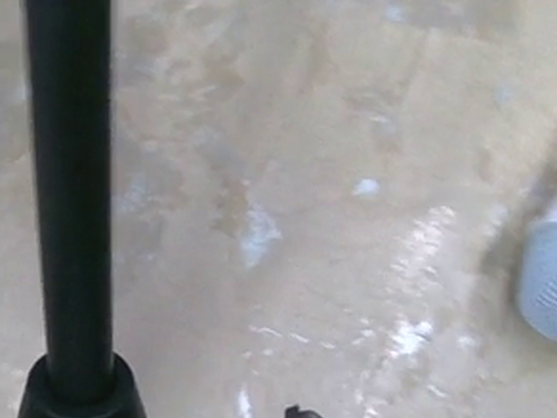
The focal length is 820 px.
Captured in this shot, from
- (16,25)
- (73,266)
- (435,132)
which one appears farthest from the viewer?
(435,132)

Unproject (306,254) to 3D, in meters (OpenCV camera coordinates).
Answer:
(0.009, 0.018, 0.316)

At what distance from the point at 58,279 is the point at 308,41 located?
24.6cm

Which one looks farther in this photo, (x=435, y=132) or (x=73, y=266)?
(x=435, y=132)

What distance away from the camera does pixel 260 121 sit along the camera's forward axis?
1.077 ft

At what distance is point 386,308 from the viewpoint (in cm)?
31.6

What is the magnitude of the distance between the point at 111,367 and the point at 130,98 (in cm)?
20.6

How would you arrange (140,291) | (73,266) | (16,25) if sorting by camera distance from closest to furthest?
(73,266) → (140,291) → (16,25)

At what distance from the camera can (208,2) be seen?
33.9 centimetres

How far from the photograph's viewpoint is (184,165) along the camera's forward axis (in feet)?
1.038

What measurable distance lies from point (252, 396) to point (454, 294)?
0.288 feet

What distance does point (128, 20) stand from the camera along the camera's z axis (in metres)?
0.330

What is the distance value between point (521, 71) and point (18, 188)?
20.9cm

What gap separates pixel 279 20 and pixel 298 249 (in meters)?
0.096

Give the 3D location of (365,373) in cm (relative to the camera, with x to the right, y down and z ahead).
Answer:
(3.1, 6.1, 30.7)

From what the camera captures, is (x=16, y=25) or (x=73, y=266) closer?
(x=73, y=266)

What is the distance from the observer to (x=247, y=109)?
329mm

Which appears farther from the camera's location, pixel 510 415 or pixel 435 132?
pixel 435 132

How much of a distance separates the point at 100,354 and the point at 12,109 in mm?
209

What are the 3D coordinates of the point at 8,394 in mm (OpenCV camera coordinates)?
(-96, 65, 276)

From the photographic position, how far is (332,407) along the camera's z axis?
0.301 meters

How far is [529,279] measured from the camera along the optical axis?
0.305 metres

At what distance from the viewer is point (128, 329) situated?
0.293 meters
